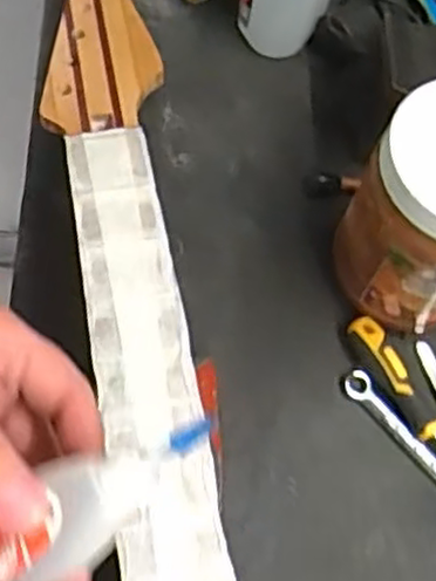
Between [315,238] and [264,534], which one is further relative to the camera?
[315,238]

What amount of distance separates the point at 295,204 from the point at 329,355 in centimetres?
11.3

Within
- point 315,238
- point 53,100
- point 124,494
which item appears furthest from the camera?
point 315,238

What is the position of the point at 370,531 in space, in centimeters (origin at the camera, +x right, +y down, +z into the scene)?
(8.7, 13.5, 49.6)

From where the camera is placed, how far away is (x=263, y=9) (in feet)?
1.90

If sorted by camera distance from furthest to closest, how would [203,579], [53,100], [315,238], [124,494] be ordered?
1. [315,238]
2. [53,100]
3. [203,579]
4. [124,494]

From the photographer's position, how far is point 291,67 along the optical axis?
1.992ft

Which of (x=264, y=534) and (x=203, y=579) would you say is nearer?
(x=203, y=579)

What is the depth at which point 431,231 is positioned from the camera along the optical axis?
1.347 feet

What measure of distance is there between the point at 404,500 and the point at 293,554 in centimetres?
7.3

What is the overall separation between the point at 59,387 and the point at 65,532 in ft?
0.18

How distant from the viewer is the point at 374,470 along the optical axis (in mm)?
509

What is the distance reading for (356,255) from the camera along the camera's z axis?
48.6cm

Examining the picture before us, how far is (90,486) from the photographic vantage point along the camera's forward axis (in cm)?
27.2

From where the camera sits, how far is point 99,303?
442mm

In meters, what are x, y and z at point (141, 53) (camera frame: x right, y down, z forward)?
(-0.050, -0.155, 0.511)

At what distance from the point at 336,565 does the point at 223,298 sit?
0.17 m

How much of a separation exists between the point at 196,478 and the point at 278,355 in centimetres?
13.5

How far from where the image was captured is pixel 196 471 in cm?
42.3

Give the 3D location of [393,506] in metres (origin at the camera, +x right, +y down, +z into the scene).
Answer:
(0.101, 0.123, 0.502)

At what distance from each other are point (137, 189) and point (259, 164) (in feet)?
0.48

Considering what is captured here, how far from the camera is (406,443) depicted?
511 mm

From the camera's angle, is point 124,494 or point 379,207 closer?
point 124,494
